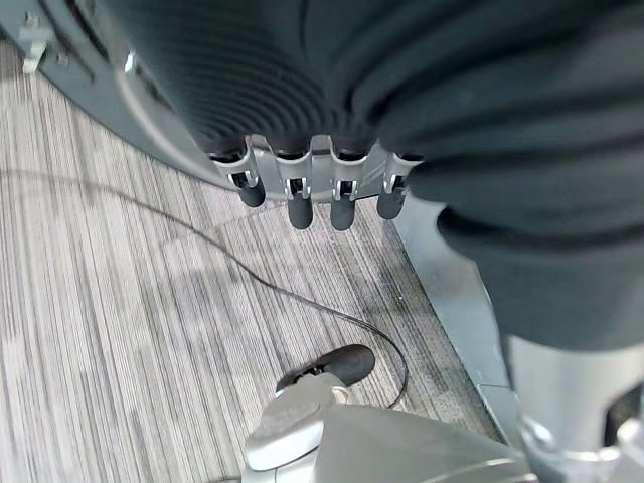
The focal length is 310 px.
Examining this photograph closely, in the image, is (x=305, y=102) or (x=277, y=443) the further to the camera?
(x=277, y=443)

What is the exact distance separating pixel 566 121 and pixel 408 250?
602mm

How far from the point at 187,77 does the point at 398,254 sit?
24.00 inches

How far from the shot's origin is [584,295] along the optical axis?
7.1 cm

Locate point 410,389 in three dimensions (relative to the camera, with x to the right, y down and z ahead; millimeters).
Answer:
(149, 239, 579)

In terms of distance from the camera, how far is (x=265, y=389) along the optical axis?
57.0 cm

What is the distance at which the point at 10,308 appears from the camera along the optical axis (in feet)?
1.912

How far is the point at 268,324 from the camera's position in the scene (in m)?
0.598

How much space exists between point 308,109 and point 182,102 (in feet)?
0.099

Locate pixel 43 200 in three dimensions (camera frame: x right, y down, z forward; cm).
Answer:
(-57.7, -12.0, 63.8)

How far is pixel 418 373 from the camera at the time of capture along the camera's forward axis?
0.588 metres

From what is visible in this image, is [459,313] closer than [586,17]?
No

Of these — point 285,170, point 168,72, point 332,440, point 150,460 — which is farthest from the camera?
point 150,460

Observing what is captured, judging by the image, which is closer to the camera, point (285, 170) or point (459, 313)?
point (285, 170)

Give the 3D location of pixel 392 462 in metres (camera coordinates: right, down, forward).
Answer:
(0.039, 0.123, 0.192)

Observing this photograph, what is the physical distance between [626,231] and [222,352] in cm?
60.6

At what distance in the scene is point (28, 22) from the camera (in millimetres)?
168

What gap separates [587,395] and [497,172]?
78mm

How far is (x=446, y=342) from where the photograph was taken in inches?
23.85

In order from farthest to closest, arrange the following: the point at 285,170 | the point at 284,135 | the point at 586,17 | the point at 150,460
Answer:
the point at 150,460, the point at 285,170, the point at 284,135, the point at 586,17

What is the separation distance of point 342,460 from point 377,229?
497mm

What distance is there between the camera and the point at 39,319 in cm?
58.2

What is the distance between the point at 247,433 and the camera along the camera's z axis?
1.820ft
